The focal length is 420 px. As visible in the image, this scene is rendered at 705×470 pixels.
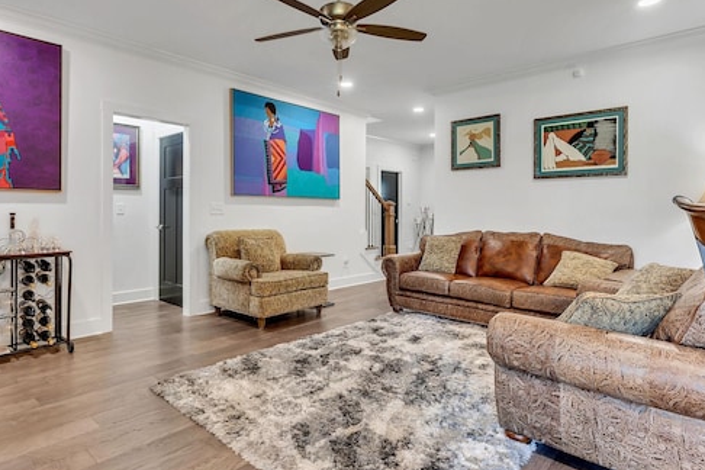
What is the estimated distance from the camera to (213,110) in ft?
15.6

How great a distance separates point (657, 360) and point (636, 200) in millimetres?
3214

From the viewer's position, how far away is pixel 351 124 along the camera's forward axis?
658 cm

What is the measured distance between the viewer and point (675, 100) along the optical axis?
4.05 m

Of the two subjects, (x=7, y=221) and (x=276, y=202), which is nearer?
(x=7, y=221)

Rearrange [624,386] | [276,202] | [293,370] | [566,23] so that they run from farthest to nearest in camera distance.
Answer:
1. [276,202]
2. [566,23]
3. [293,370]
4. [624,386]

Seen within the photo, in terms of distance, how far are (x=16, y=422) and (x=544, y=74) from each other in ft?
18.0

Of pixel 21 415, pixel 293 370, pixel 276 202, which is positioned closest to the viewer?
pixel 21 415

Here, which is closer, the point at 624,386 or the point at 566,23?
the point at 624,386

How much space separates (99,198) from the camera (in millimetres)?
3895

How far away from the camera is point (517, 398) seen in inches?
80.0

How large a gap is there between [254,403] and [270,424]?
0.26 m

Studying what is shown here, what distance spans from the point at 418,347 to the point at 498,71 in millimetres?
3341

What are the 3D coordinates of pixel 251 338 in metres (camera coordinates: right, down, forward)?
(-0.91, 0.93, 3.82)

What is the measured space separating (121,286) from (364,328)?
318cm

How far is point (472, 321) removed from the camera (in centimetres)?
425

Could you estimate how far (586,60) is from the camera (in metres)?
4.47

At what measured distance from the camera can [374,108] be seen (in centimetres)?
653

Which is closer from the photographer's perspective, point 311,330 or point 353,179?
point 311,330

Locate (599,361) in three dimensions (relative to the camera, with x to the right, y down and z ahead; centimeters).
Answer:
(98, 50, 173)

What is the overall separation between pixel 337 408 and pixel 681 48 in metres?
4.46

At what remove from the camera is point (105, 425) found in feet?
7.45

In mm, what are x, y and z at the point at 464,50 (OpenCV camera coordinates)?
(1130, -1871, 4246)
